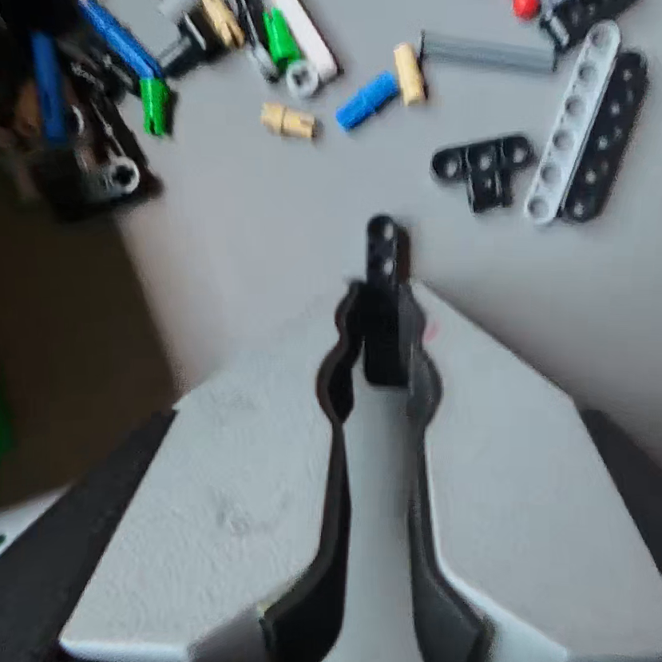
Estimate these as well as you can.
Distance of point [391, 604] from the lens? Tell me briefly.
Maybe 6.1 inches.
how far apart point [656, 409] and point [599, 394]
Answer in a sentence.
They're about 0.6 inches apart.
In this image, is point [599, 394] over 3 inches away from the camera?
yep
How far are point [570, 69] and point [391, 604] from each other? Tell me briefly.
Straight line: 5.3 inches.
